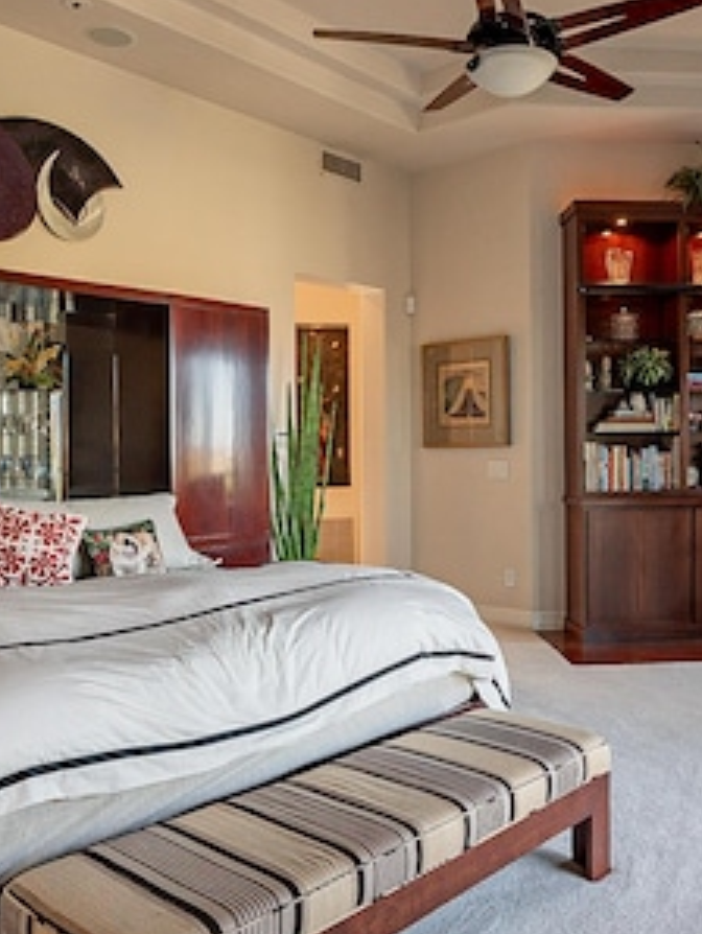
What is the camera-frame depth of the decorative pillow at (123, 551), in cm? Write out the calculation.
Opposite edges: (83, 557), (160, 544)
True span across the view ≈ 31.3 cm
Span in pixels = √((160 − 83)² + (557 − 544)²) = 78 px
Focal length ≈ 930 px
Depth = focal length × true span / span in pixels = 930 × 31.3 / 78 = 373.2 cm
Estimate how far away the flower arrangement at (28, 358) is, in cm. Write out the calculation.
Opposite edges: (32, 325), (32, 391)
True span across the view ≈ 30.9 cm
Span in pixels = 391 − 325 = 66 px
Depth = focal length × true span / span in pixels = 930 × 30.9 / 66 = 435.4 cm
